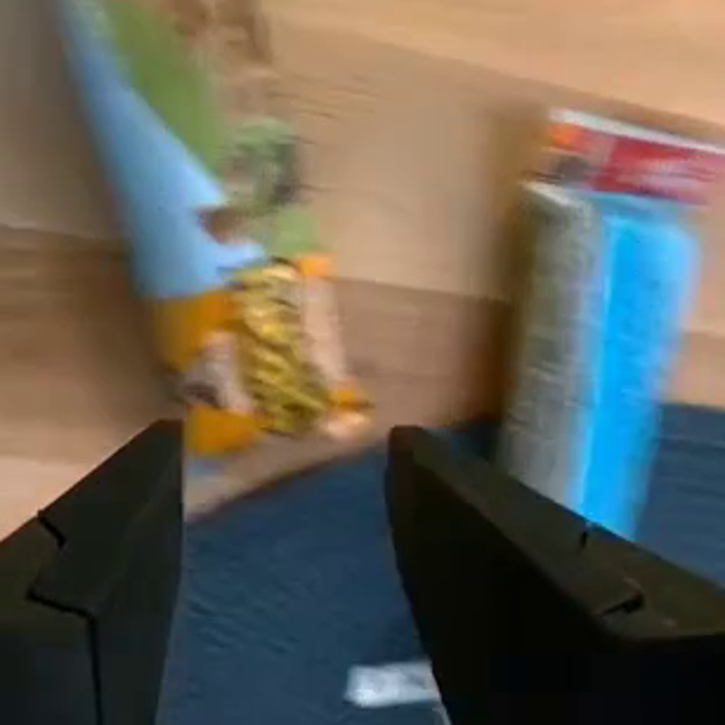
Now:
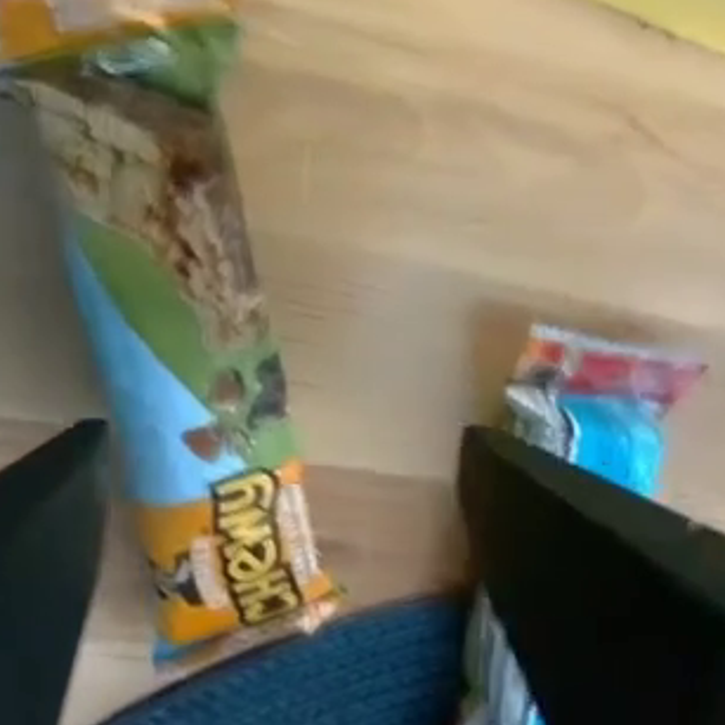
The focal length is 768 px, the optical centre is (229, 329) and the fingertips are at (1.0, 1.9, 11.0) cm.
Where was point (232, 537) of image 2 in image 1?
[254, 333]
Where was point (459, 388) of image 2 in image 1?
[481, 192]
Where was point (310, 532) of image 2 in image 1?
[335, 334]
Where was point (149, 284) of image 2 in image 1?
[155, 48]
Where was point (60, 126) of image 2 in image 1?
out of view
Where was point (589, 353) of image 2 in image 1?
[618, 140]
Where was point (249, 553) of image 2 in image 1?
[272, 352]
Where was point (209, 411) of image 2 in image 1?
[222, 191]
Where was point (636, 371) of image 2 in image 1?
[668, 161]
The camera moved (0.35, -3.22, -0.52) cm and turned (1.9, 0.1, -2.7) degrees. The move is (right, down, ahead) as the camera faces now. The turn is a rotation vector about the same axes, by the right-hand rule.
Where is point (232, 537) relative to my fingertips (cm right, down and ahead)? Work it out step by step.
Same point in image 1: (254, 333)
Lens distortion: small
With the camera's turn undone = (254, 333) rotated by (-1.9, -0.1, 2.7) degrees = (252, 360)
Disparity in y = 360 − 537 = -177 px
Pixels from centre = 360 − 329 = 31 px
Depth = (focal length × move down − pixels from centre × move ahead) ÷ disparity = (768 × (-3.22) − 31 × (-0.52)) ÷ (-177) = (-2472.96 − (-16.12)) ÷ (-177) = -2456.84 ÷ (-177) = 13.9 cm
Right of the camera = (x − centre x) × depth ÷ focal length = (232 − 229) × 13.9 ÷ 768 = 0.1 cm
Down from the camera = (y − centre y) × depth ÷ focal length = (537 − 329) × 13.9 ÷ 768 = 3.8 cm
Offset = (right, down, depth) − fingertips = (0.1, 3.8, 13.9) − (1.0, 1.9, 11.0) = (-0.9, 1.9, 2.9) cm
Between the fingers? no
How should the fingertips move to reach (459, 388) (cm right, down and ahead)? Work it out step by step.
Same point in image 1: (481, 192)
Lens distortion: small
With the camera's turn undone = (481, 192) rotated by (-1.9, -0.1, 2.7) degrees = (484, 230)
Disparity in y = 230 − 388 = -158 px
Pixels from centre = 230 − 329 = -99 px
Depth = (focal length × move down − pixels from centre × move ahead) ÷ disparity = (768 × (-3.22) − (-99) × (-0.52)) ÷ (-158) = (-2472.96 − 51.48) ÷ (-158) = -2524.44 ÷ (-158) = 16.0 cm
Right of the camera = (x − centre x) × depth ÷ focal length = (459 − 229) × 16.0 ÷ 768 = 4.8 cm
Down from the camera = (y − centre y) × depth ÷ focal length = (388 − 329) × 16.0 ÷ 768 = 1.2 cm
Offset = (right, down, depth) − fingertips = (4.8, 1.2, 16.0) − (1.0, 1.9, 11.0) = (3.8, -0.7, 5.0) cm
Between the fingers? no
